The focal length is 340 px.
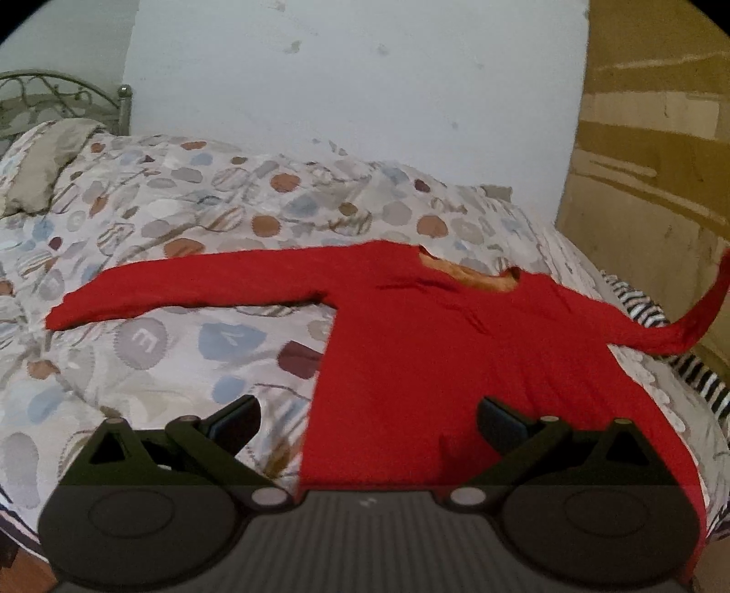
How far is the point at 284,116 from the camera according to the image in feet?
4.269

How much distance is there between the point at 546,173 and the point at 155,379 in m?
1.695

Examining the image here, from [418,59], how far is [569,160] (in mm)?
863

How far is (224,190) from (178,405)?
1.574 ft

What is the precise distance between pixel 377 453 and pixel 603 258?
1.309 meters

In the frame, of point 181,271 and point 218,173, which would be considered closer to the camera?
point 181,271

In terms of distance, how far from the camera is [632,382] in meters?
0.295

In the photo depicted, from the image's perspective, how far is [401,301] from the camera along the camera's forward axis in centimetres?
38.4

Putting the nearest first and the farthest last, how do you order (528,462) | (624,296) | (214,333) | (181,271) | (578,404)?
(528,462)
(578,404)
(214,333)
(181,271)
(624,296)

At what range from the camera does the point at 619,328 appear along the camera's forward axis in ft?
1.419

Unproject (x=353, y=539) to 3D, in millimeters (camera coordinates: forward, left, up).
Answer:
(47, 3, -37)

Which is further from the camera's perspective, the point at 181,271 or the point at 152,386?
the point at 181,271

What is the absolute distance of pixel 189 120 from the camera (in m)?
1.285

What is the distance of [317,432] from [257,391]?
67 mm

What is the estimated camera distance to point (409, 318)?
0.356 meters

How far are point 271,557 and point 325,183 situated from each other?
646 mm

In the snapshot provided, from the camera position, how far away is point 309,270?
0.421 metres

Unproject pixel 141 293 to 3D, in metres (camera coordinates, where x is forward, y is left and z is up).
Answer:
(0.337, 0.271, 0.026)

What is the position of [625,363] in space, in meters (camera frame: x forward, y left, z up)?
(0.357, -0.347, -0.065)

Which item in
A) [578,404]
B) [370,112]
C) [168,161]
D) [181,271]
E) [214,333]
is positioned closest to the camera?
[578,404]

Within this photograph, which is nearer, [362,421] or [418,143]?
[362,421]

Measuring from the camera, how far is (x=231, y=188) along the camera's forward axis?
0.589m

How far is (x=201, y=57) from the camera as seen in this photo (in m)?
1.119
